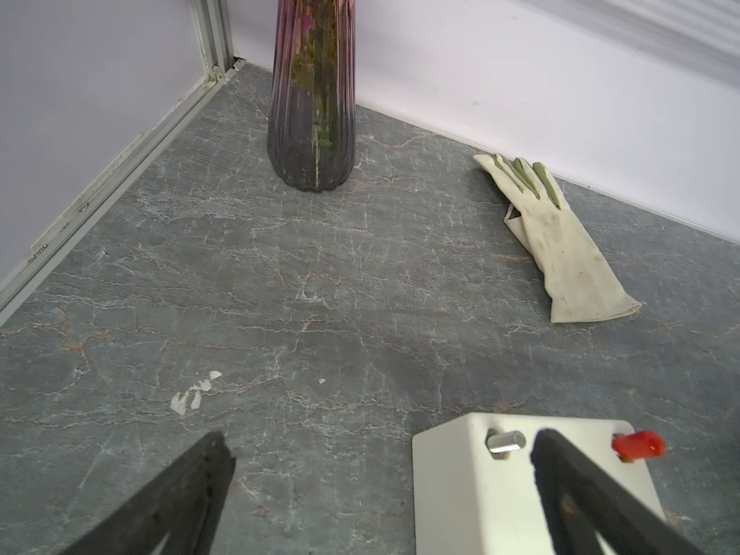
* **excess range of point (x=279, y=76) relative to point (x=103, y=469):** 2.9 in
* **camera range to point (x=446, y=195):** 16.4 in
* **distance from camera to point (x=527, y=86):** 17.3 in
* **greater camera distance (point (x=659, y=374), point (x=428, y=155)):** point (x=428, y=155)
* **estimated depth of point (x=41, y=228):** 11.6 in
